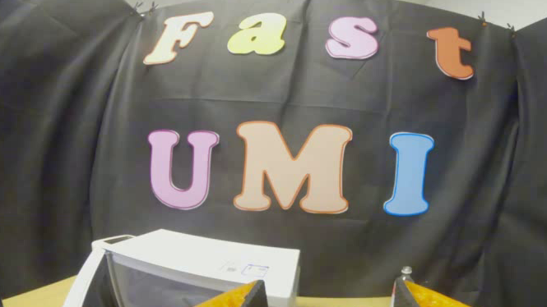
[INFO] distance from camera to the spot at pixel (129, 188) (cm): 87.5
[INFO] distance from camera to the microwave oven at (201, 281) (cm): 41.0
[INFO] distance from camera to the spot at pixel (312, 66) (cm): 82.2
[INFO] distance from camera to the spot at pixel (315, 151) (cm): 78.6
[INFO] distance from camera to the spot at pixel (340, 267) (cm): 74.2
[INFO] distance from camera to the spot at pixel (252, 187) (cm): 80.2
